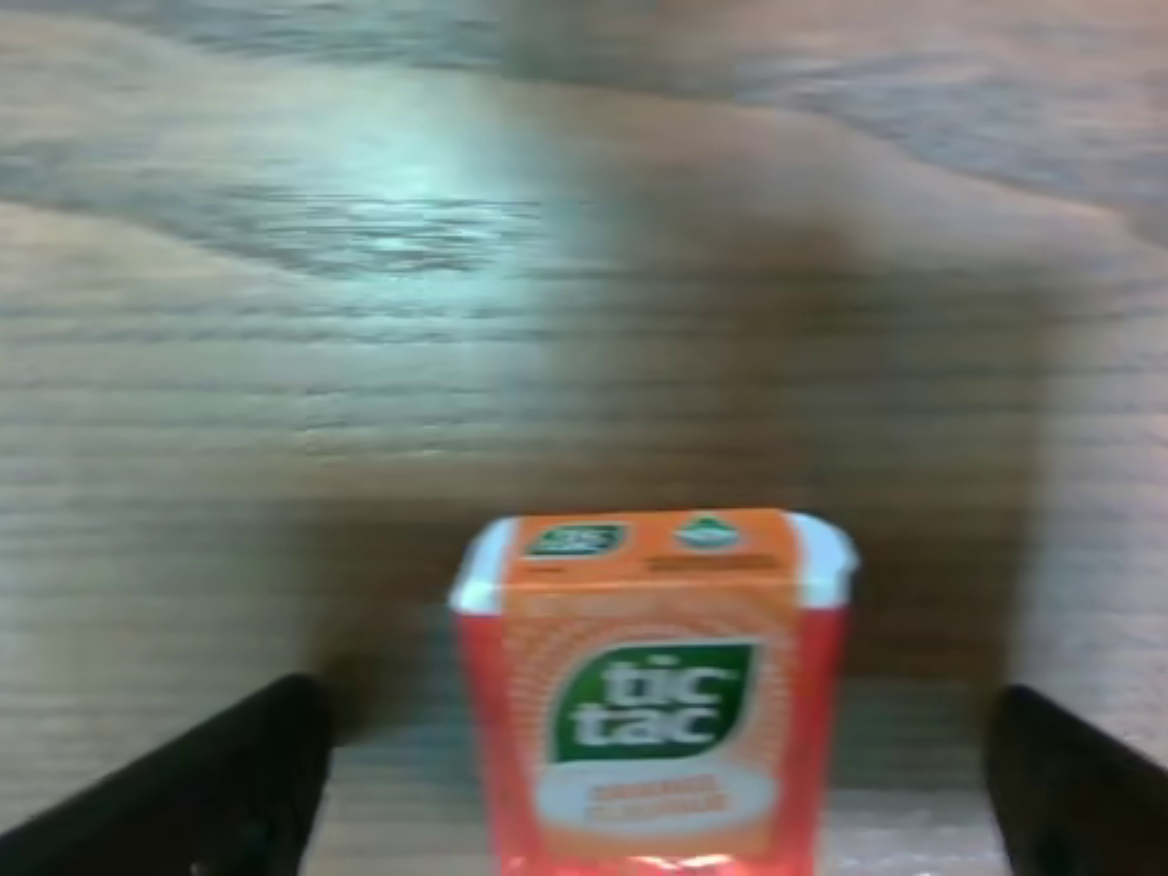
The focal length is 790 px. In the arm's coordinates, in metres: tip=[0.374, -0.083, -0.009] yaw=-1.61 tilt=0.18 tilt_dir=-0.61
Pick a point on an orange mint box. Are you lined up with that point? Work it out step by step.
Orange mint box: pixel (655, 694)
Spot straight below the gripper: (641, 732)
Offset right in the image ~ 0.000 m
Offset up in the image ~ 0.014 m
Image right, in the arm's axes = (cos(yaw), sin(yaw)) = (cos(-1.61), sin(-1.61)) = (-0.039, -0.999)
Image up, in the arm's axes = (-sin(yaw), cos(yaw)) = (0.999, -0.039)
Move = offset right * image right + offset up * image up = 0.000 * (-0.039, -0.999) + 0.014 * (0.999, -0.039) = (0.014, -0.001) m
Goal = tip + move = (0.374, -0.083) + (0.014, -0.001) = (0.388, -0.084) m
Length of the move = sqrt(0.014**2 + (-0.001)**2) = 0.014 m
Lined up (within 0.02 m)? 0.014 < 0.02, so yes
